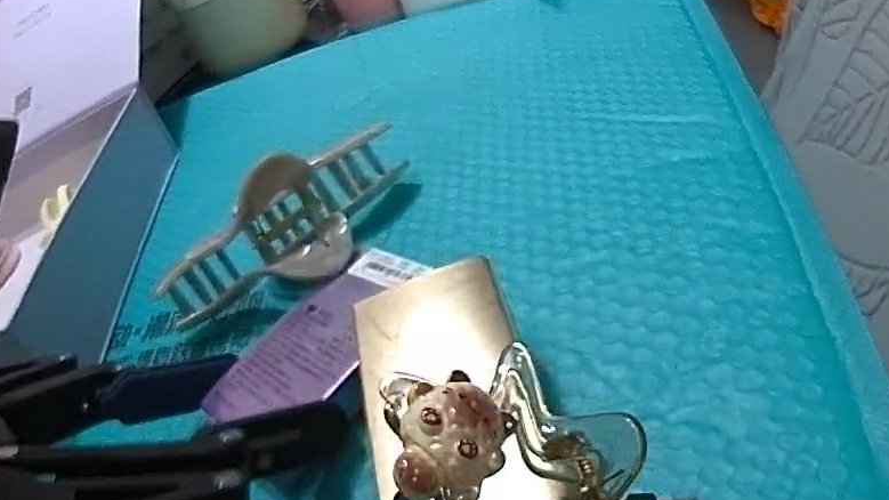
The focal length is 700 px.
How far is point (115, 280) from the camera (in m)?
0.318
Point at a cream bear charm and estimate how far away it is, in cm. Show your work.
Pixel: (454, 430)
Endpoints: (403, 444), (511, 433)
Size in the image = √((511 − 403)² + (444 − 433)²) = 109 px
True size ≈ 1.7 cm
Depth = focal length × true size ÷ size in the image = 700 × 1.7 ÷ 109 = 10.9 cm
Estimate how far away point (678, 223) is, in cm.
24.6
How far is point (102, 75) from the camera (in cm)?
38.7
